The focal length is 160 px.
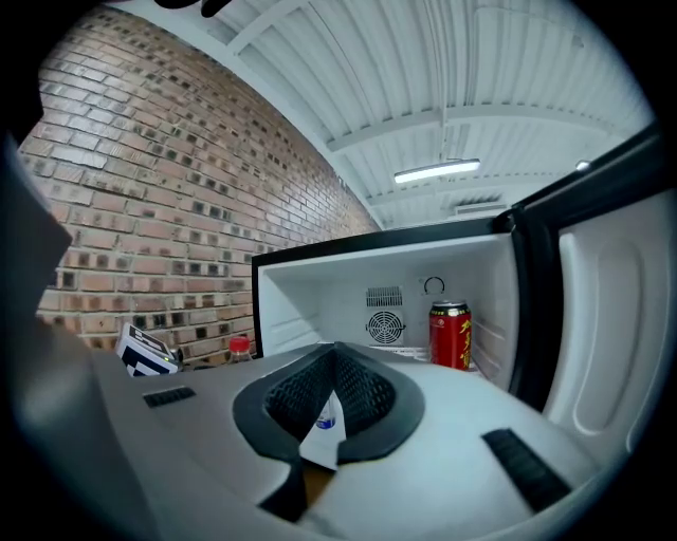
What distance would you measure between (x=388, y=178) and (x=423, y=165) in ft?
1.908

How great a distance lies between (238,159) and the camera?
620mm

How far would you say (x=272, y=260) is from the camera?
26.5cm

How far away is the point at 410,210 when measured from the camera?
3323 millimetres

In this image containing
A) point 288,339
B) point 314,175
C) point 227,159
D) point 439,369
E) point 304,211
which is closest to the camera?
point 439,369

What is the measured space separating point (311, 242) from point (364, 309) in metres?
0.842

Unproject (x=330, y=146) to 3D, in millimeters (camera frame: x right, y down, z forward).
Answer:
(-91, -1430, 1616)

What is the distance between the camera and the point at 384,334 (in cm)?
36.0

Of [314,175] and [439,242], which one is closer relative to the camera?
[439,242]

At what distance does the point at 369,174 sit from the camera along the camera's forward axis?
2.249 m

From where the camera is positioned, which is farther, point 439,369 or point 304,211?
point 304,211

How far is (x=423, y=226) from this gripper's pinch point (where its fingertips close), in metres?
0.160

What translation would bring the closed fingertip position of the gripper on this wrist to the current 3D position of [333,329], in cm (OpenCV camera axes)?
(-0.6, 11.5, 31.3)

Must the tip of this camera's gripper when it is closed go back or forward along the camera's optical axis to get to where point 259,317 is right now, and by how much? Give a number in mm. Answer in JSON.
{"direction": "forward", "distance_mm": 159}

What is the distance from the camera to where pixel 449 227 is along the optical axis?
158mm

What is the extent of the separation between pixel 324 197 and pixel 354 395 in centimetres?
146.4

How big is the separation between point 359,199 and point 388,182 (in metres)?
0.706

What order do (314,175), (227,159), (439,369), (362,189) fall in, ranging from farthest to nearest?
(362,189) > (314,175) > (227,159) > (439,369)

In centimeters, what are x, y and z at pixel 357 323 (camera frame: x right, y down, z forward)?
(4.8, 14.6, 39.9)

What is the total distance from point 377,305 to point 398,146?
7.035ft

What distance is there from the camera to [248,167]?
0.674 meters

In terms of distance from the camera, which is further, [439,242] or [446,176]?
[446,176]

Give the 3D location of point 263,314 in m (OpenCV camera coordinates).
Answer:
(-0.134, 0.085, 0.267)

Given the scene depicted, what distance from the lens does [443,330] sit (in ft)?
0.647

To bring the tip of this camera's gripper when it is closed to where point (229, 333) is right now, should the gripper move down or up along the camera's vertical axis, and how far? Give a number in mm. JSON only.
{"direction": "down", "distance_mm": 220}

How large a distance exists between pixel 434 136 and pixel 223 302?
97.32 inches

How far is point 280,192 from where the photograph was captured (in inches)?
34.83
